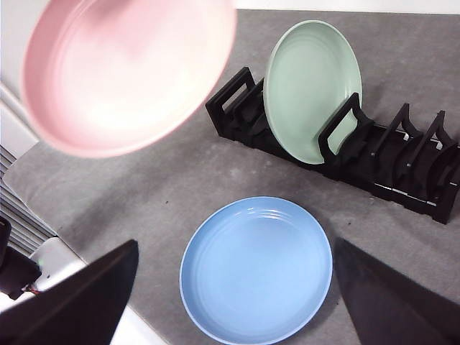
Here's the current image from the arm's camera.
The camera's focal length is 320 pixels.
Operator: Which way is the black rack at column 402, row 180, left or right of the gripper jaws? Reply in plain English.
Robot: From the hand's current position, the black rack is to the right.
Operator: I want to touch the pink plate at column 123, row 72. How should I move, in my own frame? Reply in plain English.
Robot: Your fingertips get to the pink plate at column 123, row 72 if you move the hand 11.2 cm to the left, 4.7 cm up and 23.2 cm forward.
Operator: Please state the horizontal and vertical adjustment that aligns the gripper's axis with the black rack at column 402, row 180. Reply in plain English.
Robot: In the gripper frame, pointing the fingers straight at the black rack at column 402, row 180 calls for a shift of 21.8 cm to the right and 9.3 cm down.
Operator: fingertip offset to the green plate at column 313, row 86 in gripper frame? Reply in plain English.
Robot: The hand-frame displacement from the fingertips to the green plate at column 313, row 86 is 11.4 cm to the right, 1.6 cm up and 38.9 cm forward.
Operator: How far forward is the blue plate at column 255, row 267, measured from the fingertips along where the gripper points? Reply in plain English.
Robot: Looking down the gripper's axis, the fingertips are behind the blue plate at column 255, row 267 by 24.9 cm.
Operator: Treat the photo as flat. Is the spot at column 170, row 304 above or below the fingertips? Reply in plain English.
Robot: The spot at column 170, row 304 appears below the fingertips in the photo.
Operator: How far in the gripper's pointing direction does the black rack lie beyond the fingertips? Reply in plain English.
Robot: Projected onto the approach axis, the distance from the fingertips to the black rack comes to 28.9 cm.
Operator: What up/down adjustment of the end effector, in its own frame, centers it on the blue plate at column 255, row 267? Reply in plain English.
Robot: For the arm to point straight at the blue plate at column 255, row 267, its up/down shift in the gripper's own frame is 20.0 cm down.
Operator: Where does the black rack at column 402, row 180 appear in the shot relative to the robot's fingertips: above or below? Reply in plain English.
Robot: The black rack at column 402, row 180 appears above the robot's fingertips in the shot.
